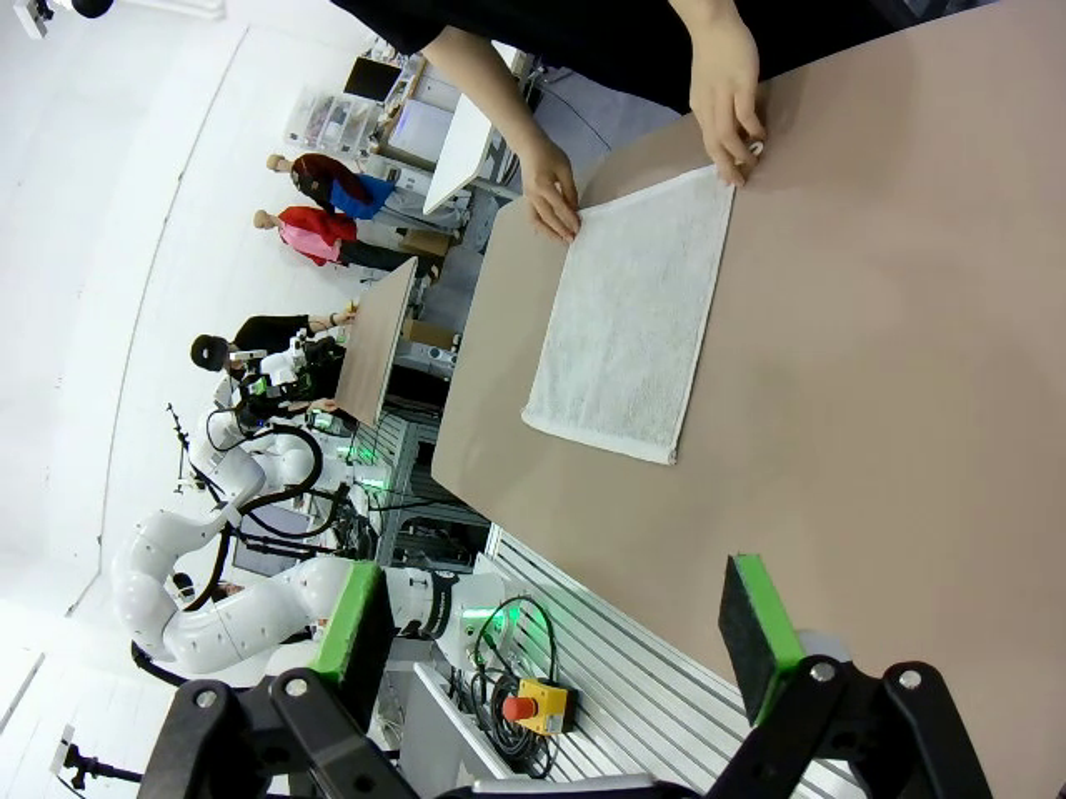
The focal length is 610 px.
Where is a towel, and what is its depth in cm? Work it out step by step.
Position in the image: (633, 323)
Endpoints: (596, 446), (666, 180)
Apparent size = sqrt((666 - 596)**2 + (446 - 180)**2) = 275 px
Real size ~ 34.0 cm
Distance = focal length * real size / apparent size = 610 * 34.0 / 275 = 75.4 cm
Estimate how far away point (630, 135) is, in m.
2.599
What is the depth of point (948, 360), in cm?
34.6
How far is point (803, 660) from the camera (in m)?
0.099
